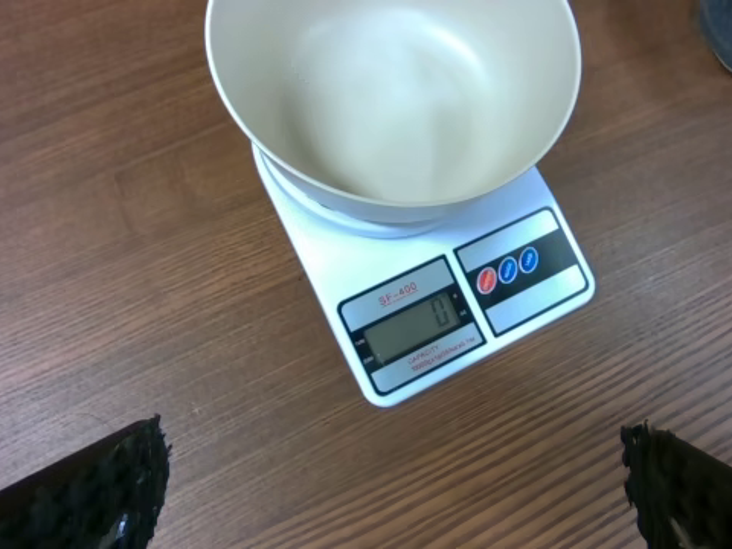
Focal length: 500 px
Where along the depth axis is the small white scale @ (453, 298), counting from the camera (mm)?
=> Approx. 274 mm
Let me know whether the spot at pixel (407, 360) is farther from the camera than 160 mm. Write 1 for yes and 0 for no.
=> 1
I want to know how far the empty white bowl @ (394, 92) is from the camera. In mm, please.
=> Approx. 284 mm
